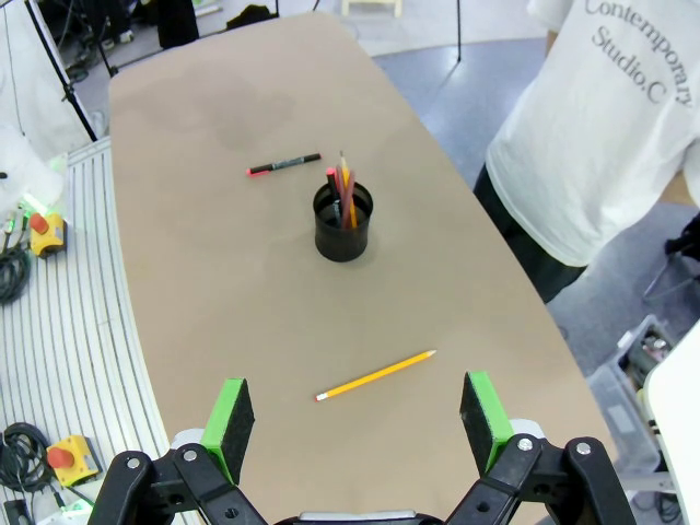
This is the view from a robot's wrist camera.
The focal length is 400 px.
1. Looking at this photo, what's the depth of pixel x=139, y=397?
In camera coordinates, pixel x=139, y=397 has a depth of 627mm.
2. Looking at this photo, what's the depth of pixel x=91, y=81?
In camera coordinates, pixel x=91, y=81 has a depth of 2100mm.
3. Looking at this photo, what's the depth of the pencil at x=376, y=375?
In camera coordinates, the pencil at x=376, y=375 has a depth of 529mm.
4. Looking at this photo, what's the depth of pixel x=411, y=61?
In camera coordinates, pixel x=411, y=61 has a depth of 2290mm.
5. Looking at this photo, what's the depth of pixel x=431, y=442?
In camera coordinates, pixel x=431, y=442 has a depth of 499mm.
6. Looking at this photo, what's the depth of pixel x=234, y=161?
In camera coordinates, pixel x=234, y=161 has a depth of 679mm.
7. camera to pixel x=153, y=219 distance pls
Seen from the camera, pixel x=153, y=219 lies at a depth of 624mm.
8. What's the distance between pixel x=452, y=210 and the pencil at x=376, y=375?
The distance of pixel x=452, y=210 from the pencil at x=376, y=375 is about 307mm.
